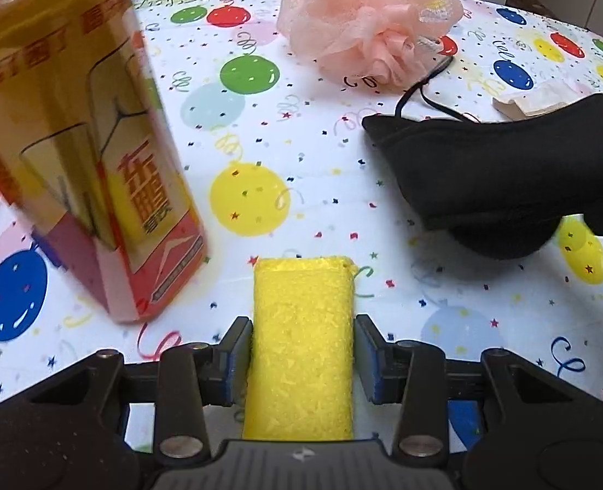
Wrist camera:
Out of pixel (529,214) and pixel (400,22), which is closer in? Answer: pixel (529,214)
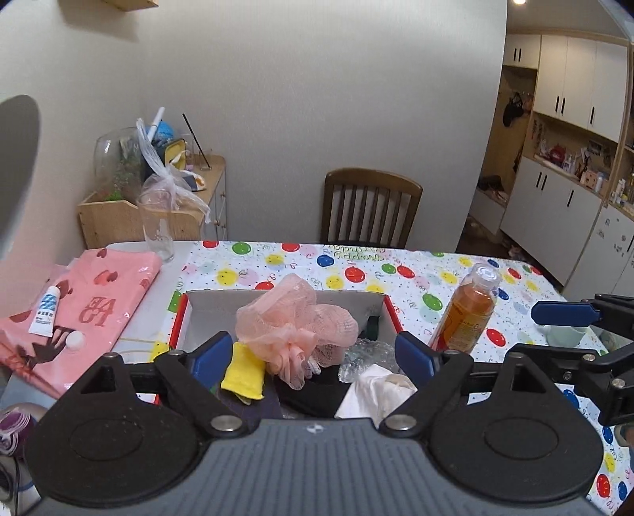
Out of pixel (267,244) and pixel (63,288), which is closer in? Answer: pixel (63,288)
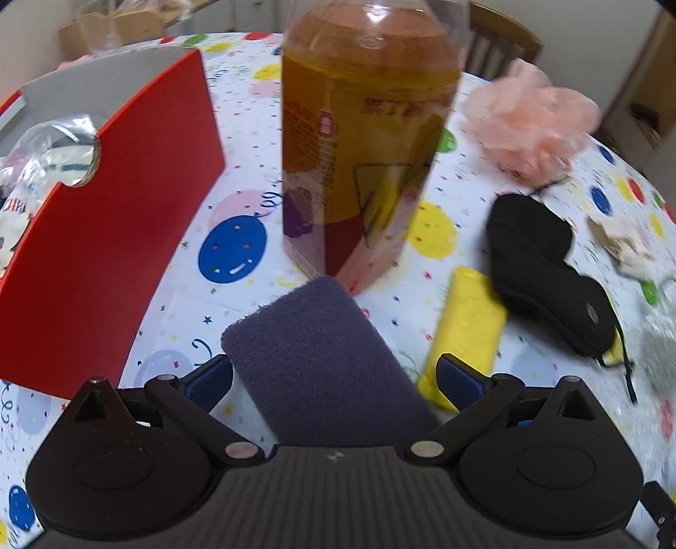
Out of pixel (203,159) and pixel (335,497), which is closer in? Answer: pixel (335,497)
